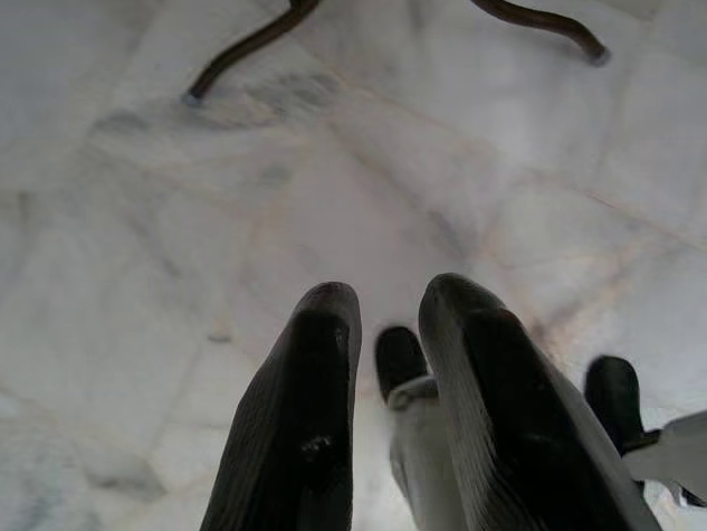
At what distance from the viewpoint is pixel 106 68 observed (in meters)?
0.85

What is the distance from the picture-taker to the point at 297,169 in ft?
2.30

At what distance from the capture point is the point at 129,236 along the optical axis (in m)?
0.72

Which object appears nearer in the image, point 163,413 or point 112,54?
point 163,413

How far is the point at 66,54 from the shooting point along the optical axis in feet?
2.86

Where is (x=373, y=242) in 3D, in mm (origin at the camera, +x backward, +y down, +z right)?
(-683, -34, 31)

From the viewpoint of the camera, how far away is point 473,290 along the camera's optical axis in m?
0.09

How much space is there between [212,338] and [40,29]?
2.371 feet

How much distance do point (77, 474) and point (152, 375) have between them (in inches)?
7.01

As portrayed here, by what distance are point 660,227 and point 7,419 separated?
40.22 inches

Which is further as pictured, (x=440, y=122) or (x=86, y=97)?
(x=86, y=97)

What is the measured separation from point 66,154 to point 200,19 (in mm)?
345

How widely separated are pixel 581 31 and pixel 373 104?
0.31m

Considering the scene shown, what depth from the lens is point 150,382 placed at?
2.227 ft

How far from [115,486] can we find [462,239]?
0.63 m

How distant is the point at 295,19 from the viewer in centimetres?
58.5

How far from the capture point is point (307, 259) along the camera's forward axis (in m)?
0.69

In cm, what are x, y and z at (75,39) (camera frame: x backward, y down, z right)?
(-87.5, -43.6, -53.7)

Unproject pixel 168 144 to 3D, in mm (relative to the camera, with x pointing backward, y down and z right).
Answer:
(-757, -201, -309)

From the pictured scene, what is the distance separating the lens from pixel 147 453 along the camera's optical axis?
66.6 centimetres

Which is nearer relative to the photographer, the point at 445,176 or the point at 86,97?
the point at 445,176
